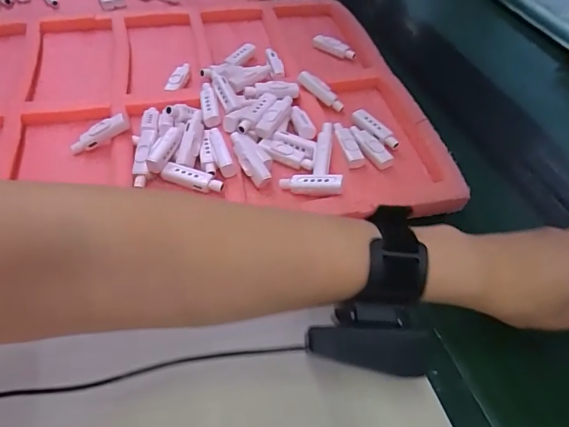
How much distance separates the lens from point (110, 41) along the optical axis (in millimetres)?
538

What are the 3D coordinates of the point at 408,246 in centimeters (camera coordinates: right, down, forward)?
(7.0, 1.8, 25.2)

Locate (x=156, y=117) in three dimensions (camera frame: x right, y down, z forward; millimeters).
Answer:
(-122, -91, 425)

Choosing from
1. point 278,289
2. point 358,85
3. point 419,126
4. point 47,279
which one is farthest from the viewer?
point 358,85

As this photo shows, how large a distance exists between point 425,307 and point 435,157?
155 millimetres

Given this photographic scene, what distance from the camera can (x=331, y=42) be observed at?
1.793ft

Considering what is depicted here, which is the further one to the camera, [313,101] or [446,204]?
[313,101]

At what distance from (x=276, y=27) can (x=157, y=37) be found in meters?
0.16

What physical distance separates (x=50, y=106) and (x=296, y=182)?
0.840 ft

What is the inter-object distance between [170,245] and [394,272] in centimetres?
12.2

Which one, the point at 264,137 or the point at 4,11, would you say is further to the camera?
the point at 4,11

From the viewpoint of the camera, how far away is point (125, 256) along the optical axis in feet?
0.64

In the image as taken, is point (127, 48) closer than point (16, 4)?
Yes

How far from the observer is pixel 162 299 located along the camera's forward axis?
209mm

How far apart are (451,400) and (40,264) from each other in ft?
0.86

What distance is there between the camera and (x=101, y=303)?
0.648 feet

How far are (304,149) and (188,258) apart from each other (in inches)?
9.00

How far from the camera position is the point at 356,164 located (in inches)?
16.33

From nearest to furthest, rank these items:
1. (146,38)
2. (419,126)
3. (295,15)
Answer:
(419,126) < (146,38) < (295,15)

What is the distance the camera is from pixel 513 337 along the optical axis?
1.109 ft

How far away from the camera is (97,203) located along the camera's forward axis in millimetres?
199

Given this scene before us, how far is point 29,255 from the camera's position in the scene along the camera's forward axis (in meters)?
0.18

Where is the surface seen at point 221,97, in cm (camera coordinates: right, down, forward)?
(-6.3, -11.6, 44.6)
